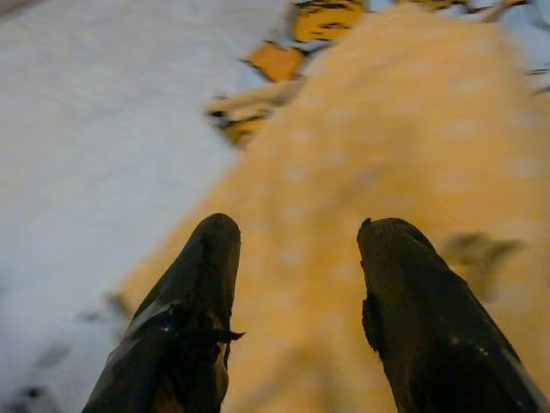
Operator: More than 140 mm between the camera and point x=293, y=99?
Robot: yes
Operator: More than 110 mm between the camera and point x=317, y=206?
Robot: yes
Operator: More than 100 mm between the camera and point x=316, y=206?
Robot: yes
